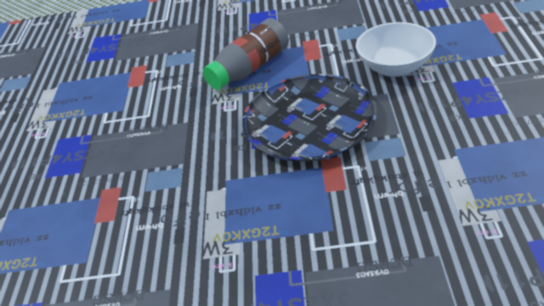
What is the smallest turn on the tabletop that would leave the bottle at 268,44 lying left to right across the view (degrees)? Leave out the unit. 47
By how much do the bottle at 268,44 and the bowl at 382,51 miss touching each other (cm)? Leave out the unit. 8.8
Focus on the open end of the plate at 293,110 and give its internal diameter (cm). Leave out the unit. 13.5
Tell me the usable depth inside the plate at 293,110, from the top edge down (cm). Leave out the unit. 1.1
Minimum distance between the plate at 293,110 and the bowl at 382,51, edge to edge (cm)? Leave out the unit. 2.5
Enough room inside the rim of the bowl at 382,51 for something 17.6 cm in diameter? nope
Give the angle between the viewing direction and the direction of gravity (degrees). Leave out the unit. 48
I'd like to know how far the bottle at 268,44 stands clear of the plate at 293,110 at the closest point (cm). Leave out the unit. 3.9
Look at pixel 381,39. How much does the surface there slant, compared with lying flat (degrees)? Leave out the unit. 55
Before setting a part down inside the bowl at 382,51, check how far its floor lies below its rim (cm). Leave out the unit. 2.2
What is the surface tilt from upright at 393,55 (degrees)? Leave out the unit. 90
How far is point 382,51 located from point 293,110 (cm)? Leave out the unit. 13.8
